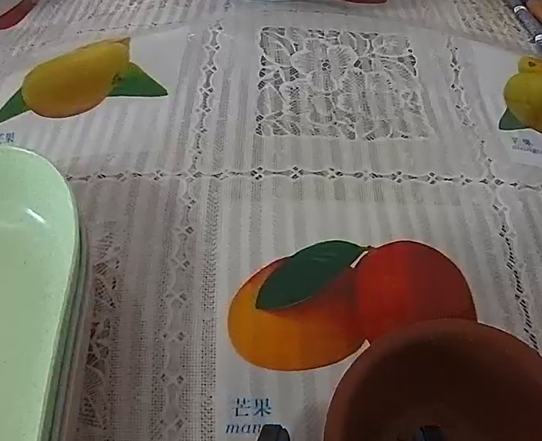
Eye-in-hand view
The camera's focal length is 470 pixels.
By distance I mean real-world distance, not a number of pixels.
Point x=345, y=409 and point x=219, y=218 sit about 9 cm from each other.
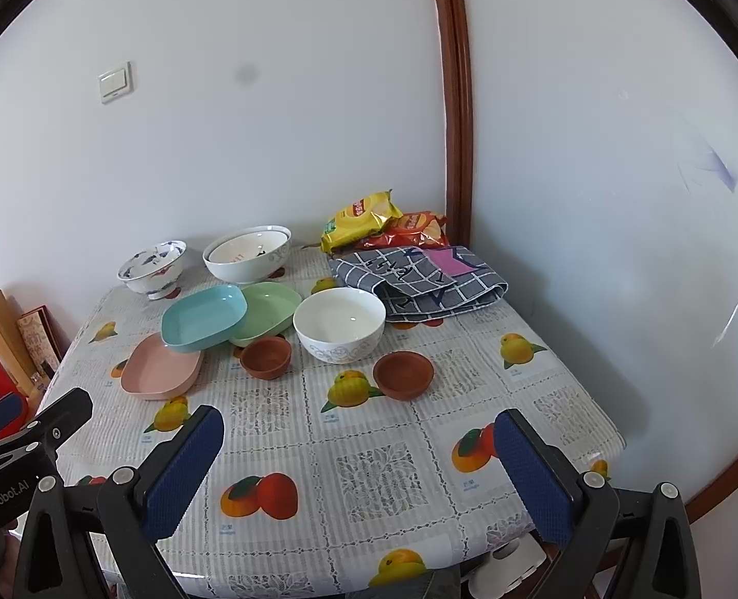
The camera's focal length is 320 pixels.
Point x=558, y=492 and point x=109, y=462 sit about 46 cm from each other.
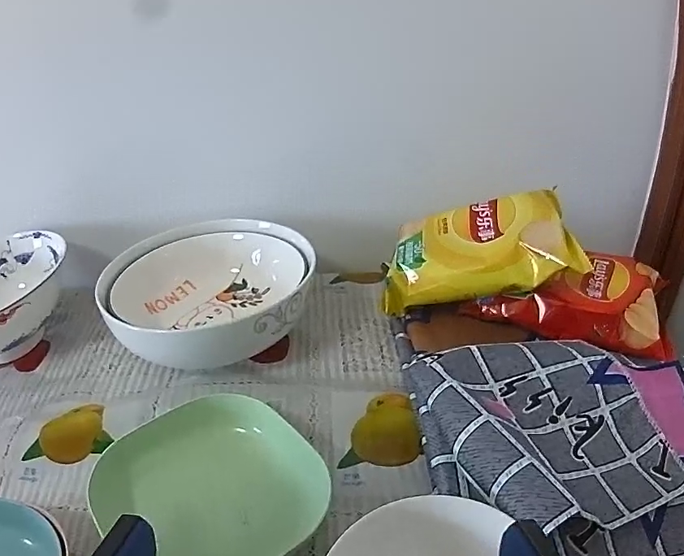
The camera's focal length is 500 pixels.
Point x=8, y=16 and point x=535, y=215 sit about 56 cm from each other.
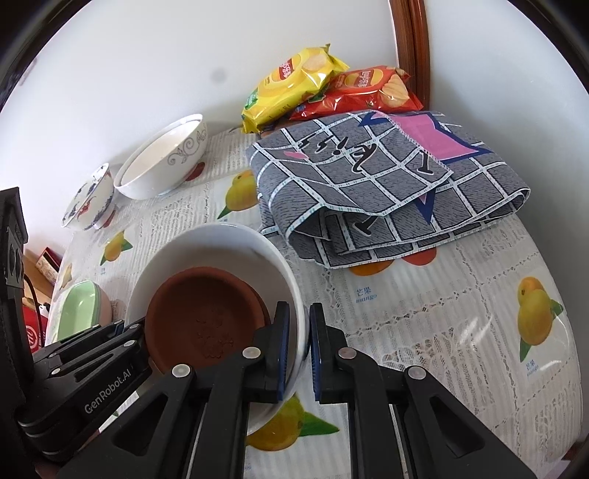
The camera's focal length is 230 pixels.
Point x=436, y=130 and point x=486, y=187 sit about 9 cm from each other.
